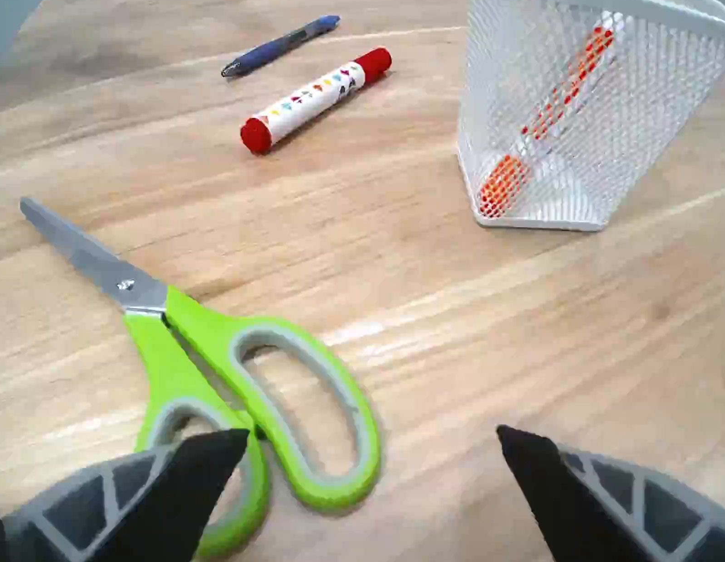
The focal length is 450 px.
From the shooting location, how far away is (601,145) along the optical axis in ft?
0.564

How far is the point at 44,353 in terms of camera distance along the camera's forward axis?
155 millimetres

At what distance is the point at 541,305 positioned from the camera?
0.183 meters

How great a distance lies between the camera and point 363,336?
0.168 m

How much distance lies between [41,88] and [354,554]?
1.211 ft

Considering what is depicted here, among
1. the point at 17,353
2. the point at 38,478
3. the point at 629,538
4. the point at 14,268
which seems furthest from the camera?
the point at 14,268

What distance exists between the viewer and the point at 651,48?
13.5cm

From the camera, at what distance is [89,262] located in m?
0.177

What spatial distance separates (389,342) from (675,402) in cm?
11.3

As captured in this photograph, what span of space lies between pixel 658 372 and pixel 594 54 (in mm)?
121

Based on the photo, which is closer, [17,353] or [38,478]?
[38,478]

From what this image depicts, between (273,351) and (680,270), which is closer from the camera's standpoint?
(273,351)

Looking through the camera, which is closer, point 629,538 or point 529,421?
point 629,538

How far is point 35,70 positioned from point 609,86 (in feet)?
1.313

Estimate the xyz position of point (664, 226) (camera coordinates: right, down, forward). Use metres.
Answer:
(0.162, -0.031, 0.224)

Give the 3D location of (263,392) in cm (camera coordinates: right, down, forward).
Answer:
(-3.4, 3.7, 14.8)

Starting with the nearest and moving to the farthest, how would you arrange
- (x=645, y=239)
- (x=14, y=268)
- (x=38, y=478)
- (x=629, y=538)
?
1. (x=629, y=538)
2. (x=38, y=478)
3. (x=14, y=268)
4. (x=645, y=239)

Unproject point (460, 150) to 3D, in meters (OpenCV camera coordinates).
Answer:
(0.053, -0.072, 0.242)

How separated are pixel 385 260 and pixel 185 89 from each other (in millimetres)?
200

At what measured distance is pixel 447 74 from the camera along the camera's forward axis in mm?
326

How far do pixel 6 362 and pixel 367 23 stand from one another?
1.242 feet

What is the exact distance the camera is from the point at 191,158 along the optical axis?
239 millimetres

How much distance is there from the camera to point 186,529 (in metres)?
0.086
